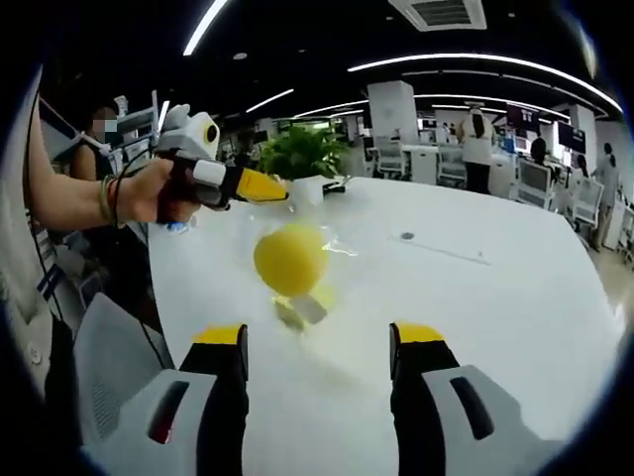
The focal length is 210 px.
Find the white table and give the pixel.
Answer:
[515, 307]

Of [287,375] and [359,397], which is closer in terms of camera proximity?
[359,397]

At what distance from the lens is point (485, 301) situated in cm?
27.7

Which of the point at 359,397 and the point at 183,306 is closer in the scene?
the point at 359,397

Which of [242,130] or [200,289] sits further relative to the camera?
[242,130]

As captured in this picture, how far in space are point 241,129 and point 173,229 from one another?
5397 millimetres

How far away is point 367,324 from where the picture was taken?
12.13 inches

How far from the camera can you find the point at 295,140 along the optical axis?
708 millimetres

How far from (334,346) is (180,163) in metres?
0.31

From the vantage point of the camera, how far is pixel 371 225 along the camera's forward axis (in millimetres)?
630

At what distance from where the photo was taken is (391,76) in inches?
162.08

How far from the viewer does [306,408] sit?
19.3 centimetres

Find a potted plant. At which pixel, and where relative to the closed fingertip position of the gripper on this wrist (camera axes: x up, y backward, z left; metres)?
[302,154], offset (0.346, -0.591, 0.069)

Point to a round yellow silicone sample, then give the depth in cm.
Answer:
(290, 260), 20.7 cm

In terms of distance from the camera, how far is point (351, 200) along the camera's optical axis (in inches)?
34.20

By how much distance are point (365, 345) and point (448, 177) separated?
3.09 metres

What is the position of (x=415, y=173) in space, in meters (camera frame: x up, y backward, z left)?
(0.928, -2.831, -1.469)

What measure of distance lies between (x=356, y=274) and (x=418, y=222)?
0.31 m

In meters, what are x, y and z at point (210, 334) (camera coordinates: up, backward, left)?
(-0.050, -0.085, 0.053)

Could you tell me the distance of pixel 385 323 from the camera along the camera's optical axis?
0.30m
